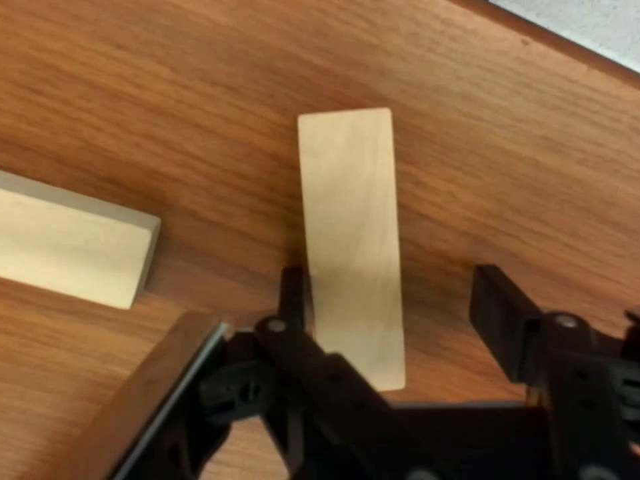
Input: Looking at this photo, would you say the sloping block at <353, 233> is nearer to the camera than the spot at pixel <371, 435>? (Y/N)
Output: N
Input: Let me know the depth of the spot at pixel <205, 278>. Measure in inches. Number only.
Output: 6.7
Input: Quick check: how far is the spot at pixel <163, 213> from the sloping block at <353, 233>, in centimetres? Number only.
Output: 6.3
